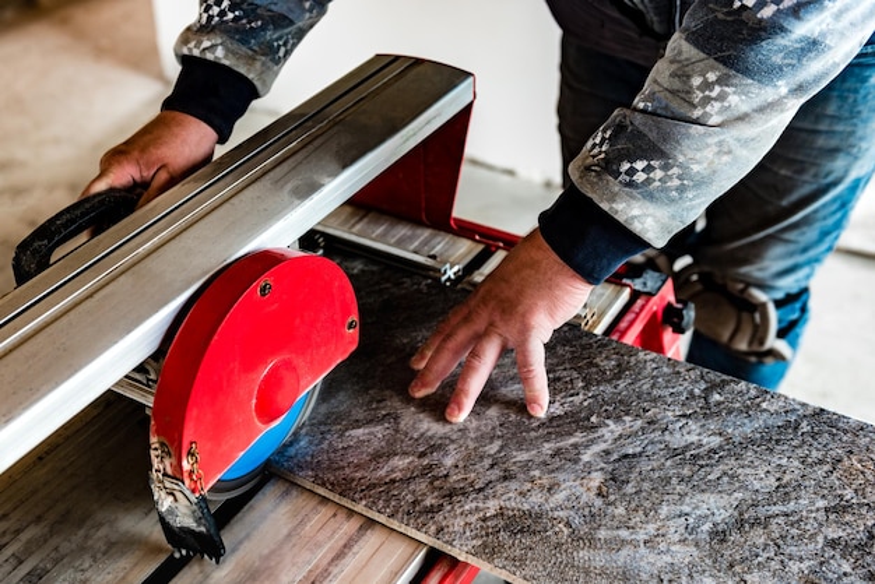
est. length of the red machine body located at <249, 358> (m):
0.21
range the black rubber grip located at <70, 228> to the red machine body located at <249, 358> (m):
0.20
